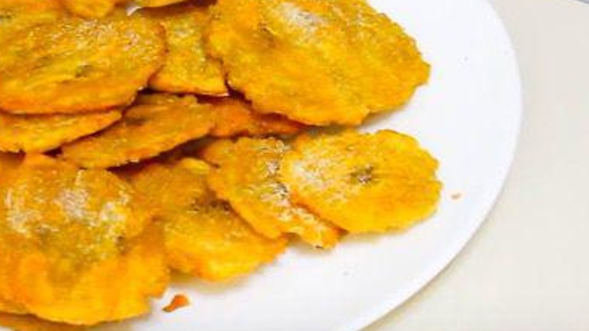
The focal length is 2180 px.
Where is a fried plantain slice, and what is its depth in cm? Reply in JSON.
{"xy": [312, 52], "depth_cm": 74.3}
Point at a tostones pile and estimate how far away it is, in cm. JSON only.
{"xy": [126, 122], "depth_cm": 72.7}
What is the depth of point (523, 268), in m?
0.705
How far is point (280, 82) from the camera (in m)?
0.730
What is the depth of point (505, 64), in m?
0.742
